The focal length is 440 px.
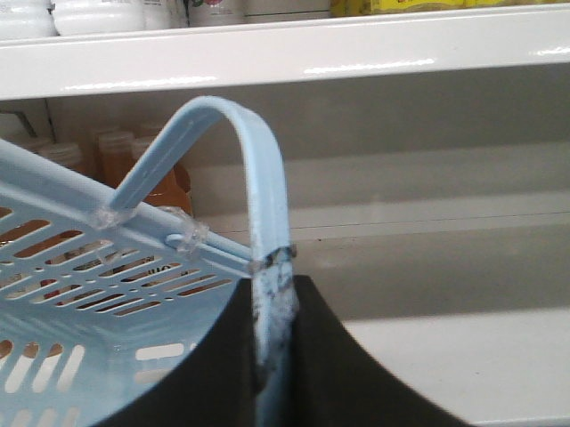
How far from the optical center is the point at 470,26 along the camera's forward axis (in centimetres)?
23.5

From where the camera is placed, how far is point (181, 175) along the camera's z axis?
0.501 metres

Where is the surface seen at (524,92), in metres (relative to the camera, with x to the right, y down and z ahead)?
(0.325, -0.133, 0.577)

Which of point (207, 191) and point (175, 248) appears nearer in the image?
point (175, 248)

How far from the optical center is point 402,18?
0.232 meters

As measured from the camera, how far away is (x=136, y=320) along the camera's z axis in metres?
0.317

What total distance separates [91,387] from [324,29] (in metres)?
0.286

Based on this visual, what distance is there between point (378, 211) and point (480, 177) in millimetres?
146

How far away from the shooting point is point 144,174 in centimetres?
13.8

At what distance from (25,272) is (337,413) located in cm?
22.3

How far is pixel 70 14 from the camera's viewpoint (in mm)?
246

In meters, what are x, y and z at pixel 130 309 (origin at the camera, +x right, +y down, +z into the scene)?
(-0.098, 0.078, 0.298)

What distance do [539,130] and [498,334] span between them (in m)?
0.300

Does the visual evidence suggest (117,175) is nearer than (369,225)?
Yes

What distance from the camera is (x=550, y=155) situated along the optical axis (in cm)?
60.5

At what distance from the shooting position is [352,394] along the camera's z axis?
66 mm

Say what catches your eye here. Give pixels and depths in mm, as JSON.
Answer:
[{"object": "slotted basket wall", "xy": [90, 277], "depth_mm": 240}]

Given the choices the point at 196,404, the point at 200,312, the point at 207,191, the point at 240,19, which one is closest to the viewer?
the point at 196,404
